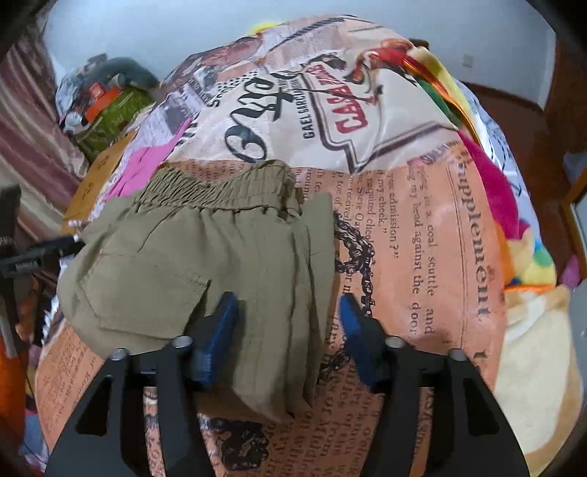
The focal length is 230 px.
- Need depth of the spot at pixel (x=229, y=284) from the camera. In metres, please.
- 0.13 m
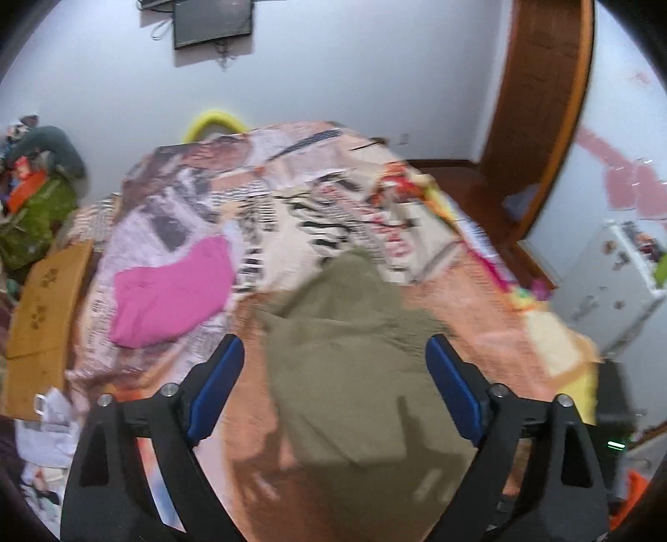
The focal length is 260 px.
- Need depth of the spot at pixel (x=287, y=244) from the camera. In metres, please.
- 0.38 m
